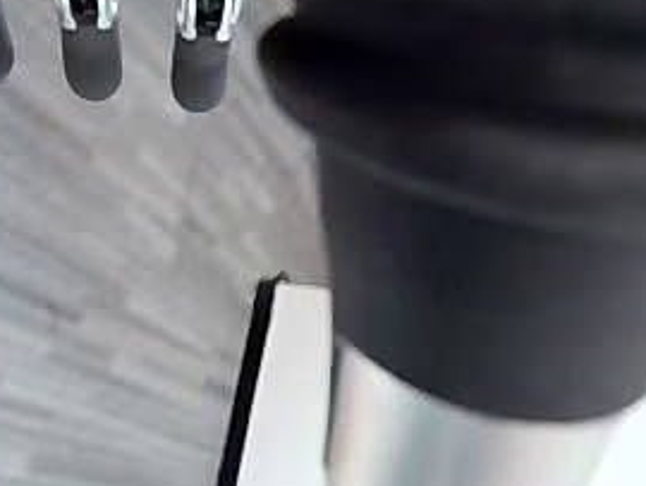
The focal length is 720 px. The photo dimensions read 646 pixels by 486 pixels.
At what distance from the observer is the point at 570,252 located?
70mm

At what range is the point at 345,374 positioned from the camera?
8.9cm

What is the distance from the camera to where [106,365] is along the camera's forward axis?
1.067 m

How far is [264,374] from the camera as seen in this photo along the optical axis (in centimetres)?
143.7

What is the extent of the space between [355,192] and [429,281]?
0.011m

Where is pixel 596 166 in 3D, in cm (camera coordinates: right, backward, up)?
(2.2, -6.4, 0.6)

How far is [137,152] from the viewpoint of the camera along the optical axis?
1.099 meters

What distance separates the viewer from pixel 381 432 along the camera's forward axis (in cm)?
8.8

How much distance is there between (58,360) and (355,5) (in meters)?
0.989

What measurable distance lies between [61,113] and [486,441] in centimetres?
93.6

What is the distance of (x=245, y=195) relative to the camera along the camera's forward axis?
1460 millimetres

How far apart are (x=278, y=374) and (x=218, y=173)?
1.347 feet

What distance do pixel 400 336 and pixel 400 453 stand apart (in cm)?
1.7

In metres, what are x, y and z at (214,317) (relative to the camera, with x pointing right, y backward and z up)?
(-0.211, -1.377, -0.144)

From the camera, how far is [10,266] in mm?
860

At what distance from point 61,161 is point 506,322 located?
939 millimetres

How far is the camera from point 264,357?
144.8 centimetres

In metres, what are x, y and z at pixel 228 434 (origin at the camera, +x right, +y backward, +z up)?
(-0.191, -1.435, -0.381)
